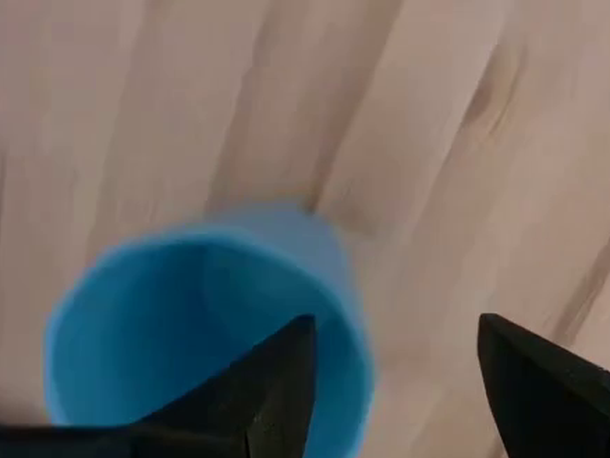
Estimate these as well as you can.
In which direction and by how much should the end effector translate sideways to align with the blue mug at (204, 341)? Roughly is fine. 8 cm left
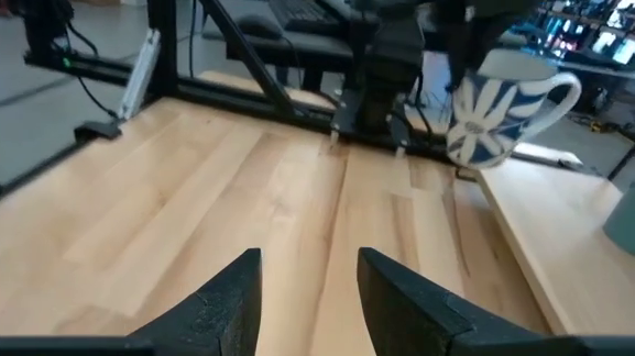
In which direction and by how much should the end effector translate sideways to align with the white patterned mug at (497, 104)? Roughly is fine. 20 cm right
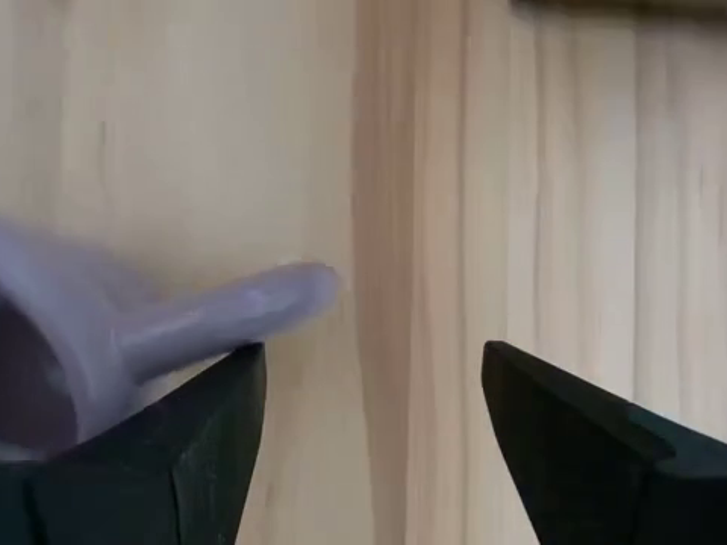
In which direction and by how much should the end effector translate sideways to align with the handle? Roughly is fine. 3 cm left
